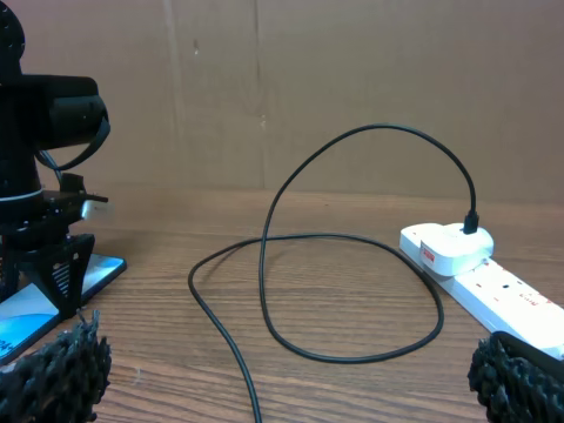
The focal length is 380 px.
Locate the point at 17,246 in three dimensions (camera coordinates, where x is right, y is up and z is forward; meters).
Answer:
(-0.228, -0.030, 0.337)

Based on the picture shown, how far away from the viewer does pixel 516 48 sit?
485 mm

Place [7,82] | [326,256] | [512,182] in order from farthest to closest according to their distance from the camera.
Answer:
[512,182], [326,256], [7,82]

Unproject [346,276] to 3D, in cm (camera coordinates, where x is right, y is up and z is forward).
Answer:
(7.1, -7.2, 41.8)

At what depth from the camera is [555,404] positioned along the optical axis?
0.068 meters

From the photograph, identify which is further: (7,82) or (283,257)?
(283,257)

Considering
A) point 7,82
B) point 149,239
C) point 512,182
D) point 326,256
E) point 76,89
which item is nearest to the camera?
point 7,82

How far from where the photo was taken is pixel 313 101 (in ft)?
1.887

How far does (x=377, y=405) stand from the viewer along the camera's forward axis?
0.905 feet

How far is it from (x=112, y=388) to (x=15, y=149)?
0.212 m

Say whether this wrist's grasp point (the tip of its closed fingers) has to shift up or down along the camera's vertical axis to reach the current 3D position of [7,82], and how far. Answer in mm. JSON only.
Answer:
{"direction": "up", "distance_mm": 135}

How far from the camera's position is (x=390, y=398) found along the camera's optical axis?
0.280 m

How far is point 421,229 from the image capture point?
0.431 m

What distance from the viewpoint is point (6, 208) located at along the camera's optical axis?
1.081ft

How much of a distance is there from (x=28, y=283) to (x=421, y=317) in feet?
1.338

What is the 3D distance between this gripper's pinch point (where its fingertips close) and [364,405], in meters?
0.219

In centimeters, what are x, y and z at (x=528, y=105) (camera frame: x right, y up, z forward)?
(34.2, 14.8, 51.0)

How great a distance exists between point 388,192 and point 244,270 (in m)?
0.290

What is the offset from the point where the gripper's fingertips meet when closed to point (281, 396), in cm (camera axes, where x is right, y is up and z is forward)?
(-0.4, -10.6, 19.4)

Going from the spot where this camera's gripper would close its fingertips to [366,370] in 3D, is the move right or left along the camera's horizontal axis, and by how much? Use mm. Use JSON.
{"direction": "right", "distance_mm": 64}

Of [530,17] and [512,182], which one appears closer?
[530,17]

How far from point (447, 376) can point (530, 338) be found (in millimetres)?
74

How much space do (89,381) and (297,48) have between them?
1.772 ft

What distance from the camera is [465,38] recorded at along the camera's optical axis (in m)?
0.494

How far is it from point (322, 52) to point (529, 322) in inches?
16.78

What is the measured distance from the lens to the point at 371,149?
0.586 m
